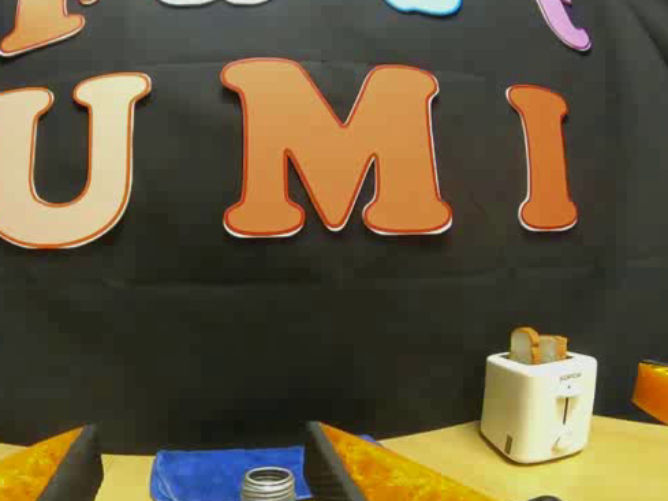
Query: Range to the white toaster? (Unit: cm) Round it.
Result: 49 centimeters.
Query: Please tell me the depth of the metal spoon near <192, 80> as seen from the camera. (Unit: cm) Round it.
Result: Not found.
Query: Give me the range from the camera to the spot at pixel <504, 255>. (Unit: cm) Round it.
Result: 69 centimeters.
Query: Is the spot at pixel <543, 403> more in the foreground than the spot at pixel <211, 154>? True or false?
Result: True.
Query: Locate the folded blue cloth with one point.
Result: <215, 474>
